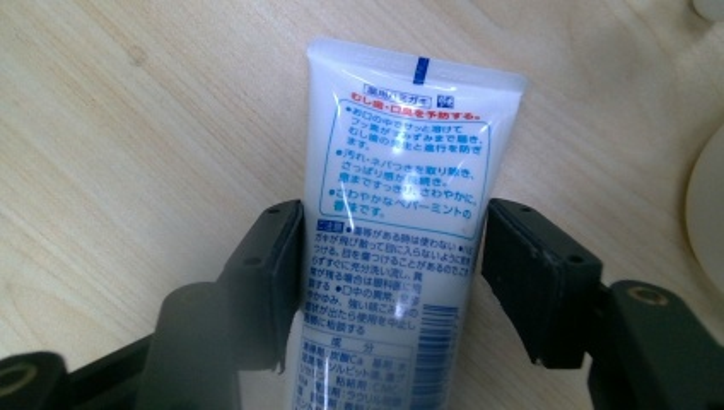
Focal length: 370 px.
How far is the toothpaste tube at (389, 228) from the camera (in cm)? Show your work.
Real span ≈ 4.1 cm
Endpoints: (306, 225), (480, 233)
Span in the image = √((480 − 306)² + (233 − 225)²) = 174 px
Depth = focal length × real span ÷ span in the image = 370 × 4.1 ÷ 174 = 8.7 cm
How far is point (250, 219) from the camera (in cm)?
11.5
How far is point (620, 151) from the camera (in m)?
0.113
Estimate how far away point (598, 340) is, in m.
0.066
